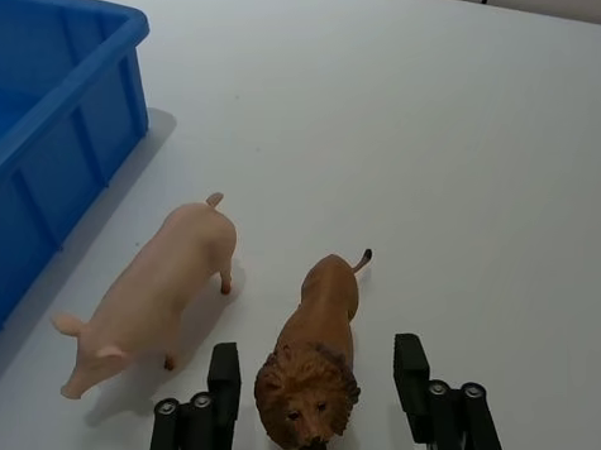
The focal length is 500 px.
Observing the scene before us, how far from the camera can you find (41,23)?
11.12 inches

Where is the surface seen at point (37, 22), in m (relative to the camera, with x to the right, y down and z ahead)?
(-0.150, -0.116, 0.283)

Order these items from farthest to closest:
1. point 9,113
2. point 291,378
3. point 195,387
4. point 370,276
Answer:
point 9,113, point 370,276, point 195,387, point 291,378

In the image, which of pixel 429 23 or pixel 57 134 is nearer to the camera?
pixel 57 134

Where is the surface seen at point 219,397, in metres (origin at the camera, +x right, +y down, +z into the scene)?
(-0.024, 0.052, 0.148)

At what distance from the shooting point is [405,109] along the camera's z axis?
0.345 m

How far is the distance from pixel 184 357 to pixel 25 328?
73 mm

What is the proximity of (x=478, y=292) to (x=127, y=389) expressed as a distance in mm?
169

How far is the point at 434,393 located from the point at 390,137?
8.18 inches

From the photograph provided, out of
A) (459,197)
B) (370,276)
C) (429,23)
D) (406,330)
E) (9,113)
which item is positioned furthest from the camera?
(429,23)

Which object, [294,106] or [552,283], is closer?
[552,283]

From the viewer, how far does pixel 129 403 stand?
0.659 ft

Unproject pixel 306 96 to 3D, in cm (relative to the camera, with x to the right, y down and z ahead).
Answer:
(0.5, -9.0, 34.9)

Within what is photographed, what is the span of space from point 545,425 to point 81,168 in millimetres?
245

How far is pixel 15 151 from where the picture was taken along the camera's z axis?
194mm

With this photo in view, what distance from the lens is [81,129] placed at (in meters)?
0.242

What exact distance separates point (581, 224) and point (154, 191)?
24.2 cm

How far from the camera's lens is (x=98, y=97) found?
0.250 m

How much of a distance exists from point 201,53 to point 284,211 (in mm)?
174

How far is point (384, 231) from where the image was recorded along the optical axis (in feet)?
0.885

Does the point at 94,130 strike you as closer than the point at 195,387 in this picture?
No

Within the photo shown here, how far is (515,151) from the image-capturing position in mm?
321

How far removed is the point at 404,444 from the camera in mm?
195
